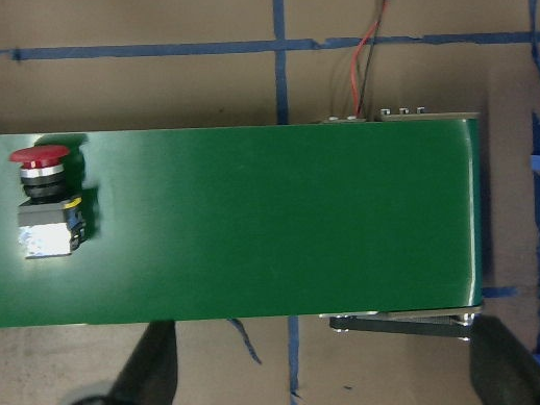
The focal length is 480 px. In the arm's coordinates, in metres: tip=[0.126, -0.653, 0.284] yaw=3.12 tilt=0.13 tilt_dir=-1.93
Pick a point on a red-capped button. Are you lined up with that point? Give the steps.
Red-capped button: pixel (45, 155)
Spot straight below the gripper: (289, 232)
Offset right in the picture ~ -0.178 m
Offset up in the picture ~ 0.063 m
Picture right, in the arm's axes = (cos(yaw), sin(yaw)) = (cos(3.12), sin(3.12)) = (-1.000, 0.022)
Picture up, in the arm's axes = (-sin(yaw), cos(yaw)) = (-0.022, -1.000)
Move = offset right * picture right + offset up * picture up = -0.178 * (-1.000, 0.022) + 0.063 * (-0.022, -1.000) = (0.177, -0.067) m
Target = tip + move = (0.126, -0.653) + (0.177, -0.067) = (0.303, -0.720) m
Distance to move = sqrt(0.177**2 + (-0.067)**2) = 0.189 m
Lined up (within 0.02 m)? 0.189 >= 0.02, so no
